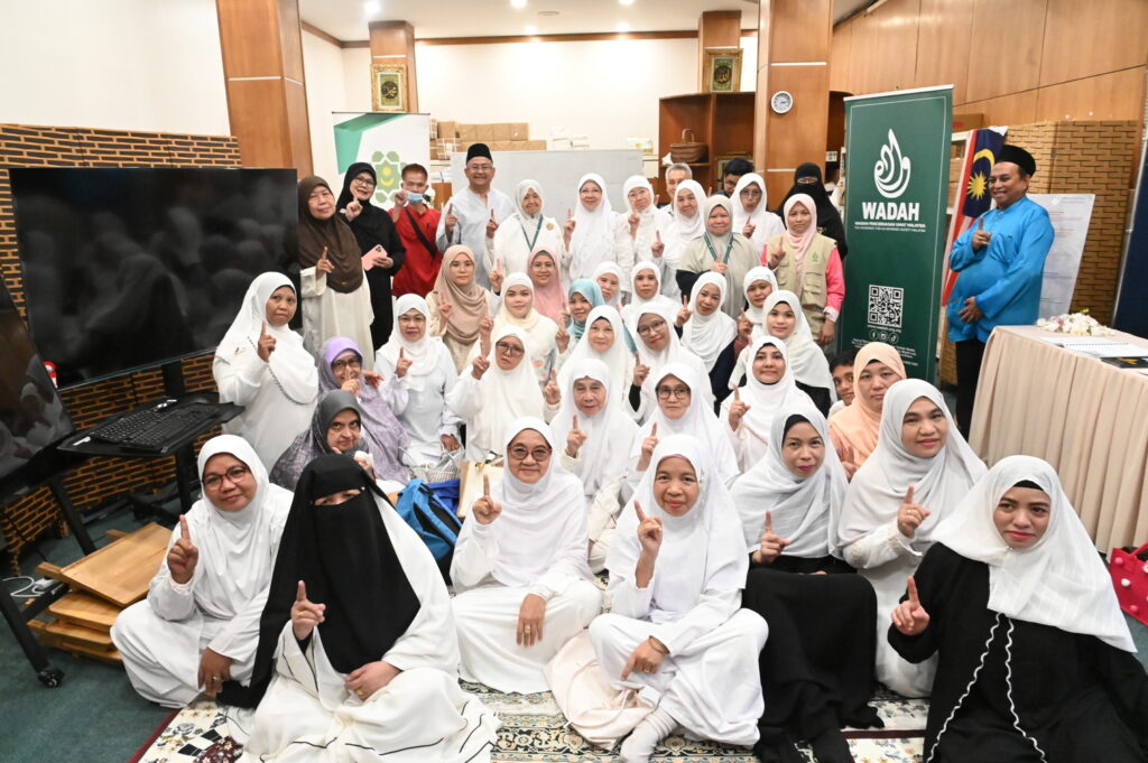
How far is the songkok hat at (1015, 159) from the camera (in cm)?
392.0
